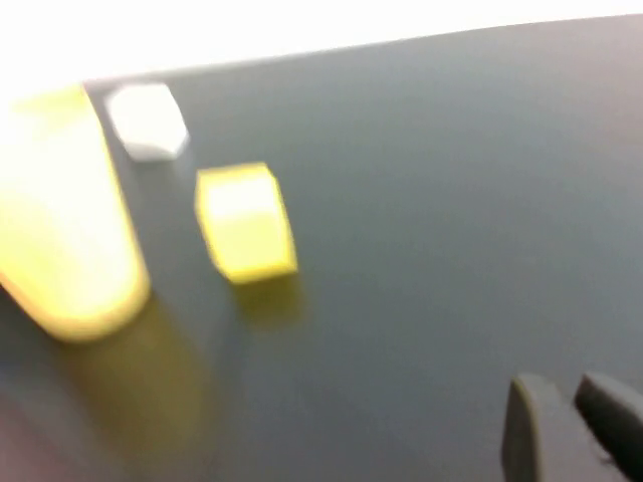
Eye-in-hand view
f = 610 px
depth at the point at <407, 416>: 0.229 meters
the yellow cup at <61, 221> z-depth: 0.271 meters
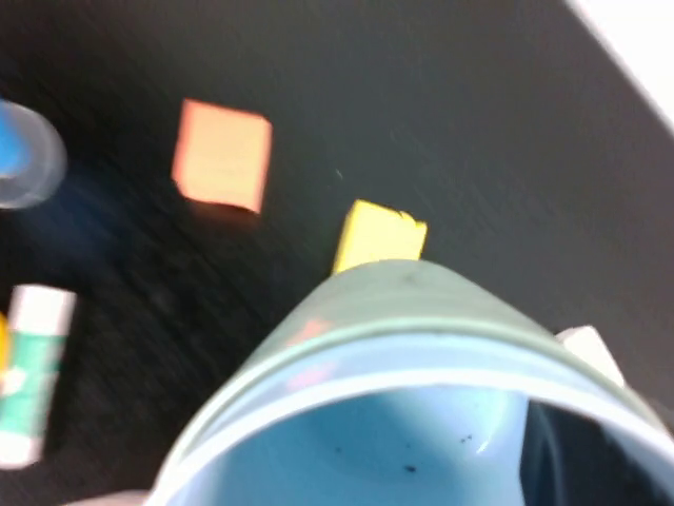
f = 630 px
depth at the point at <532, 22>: 0.394 meters
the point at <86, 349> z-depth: 0.321 meters
